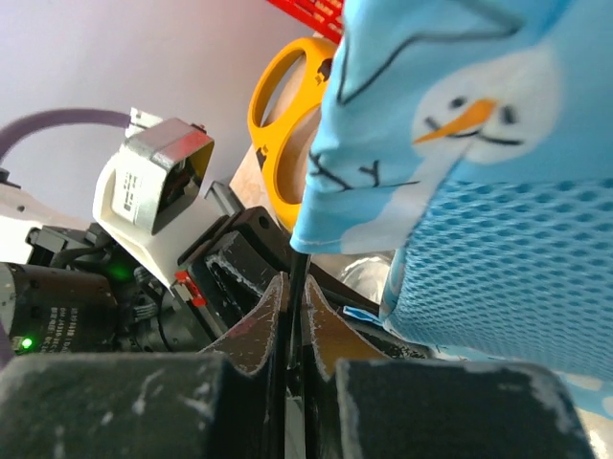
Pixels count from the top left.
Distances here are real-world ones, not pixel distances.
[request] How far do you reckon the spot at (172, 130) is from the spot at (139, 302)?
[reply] About 0.108 m.
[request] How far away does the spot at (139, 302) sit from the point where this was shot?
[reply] About 0.219 m.
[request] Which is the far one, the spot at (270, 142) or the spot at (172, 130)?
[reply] The spot at (270, 142).
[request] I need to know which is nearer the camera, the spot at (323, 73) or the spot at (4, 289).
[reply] The spot at (4, 289).
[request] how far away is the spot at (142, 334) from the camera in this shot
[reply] About 0.217 m.
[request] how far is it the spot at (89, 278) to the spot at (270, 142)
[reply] About 0.349 m.
